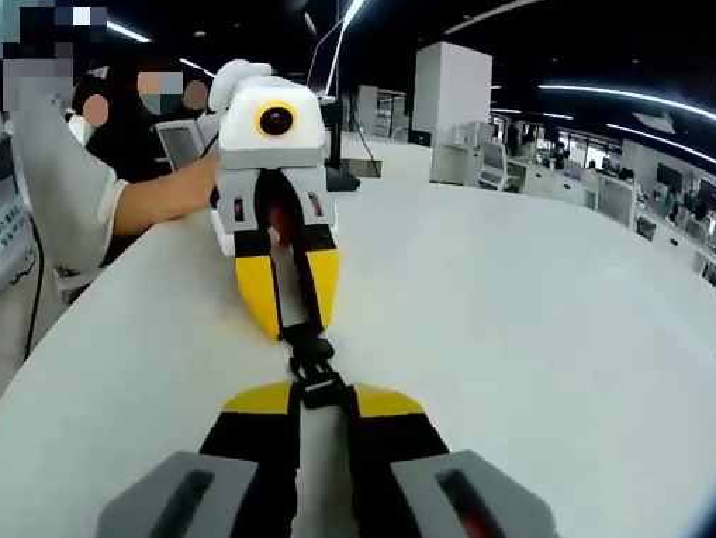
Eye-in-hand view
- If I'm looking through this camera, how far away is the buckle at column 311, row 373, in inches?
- about 5.4 in
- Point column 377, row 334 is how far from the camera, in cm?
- about 18.2 cm
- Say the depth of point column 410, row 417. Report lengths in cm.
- about 9.5 cm
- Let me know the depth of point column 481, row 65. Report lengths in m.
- about 3.899 m
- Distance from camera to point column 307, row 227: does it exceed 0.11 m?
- yes
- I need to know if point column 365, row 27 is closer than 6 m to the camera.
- yes
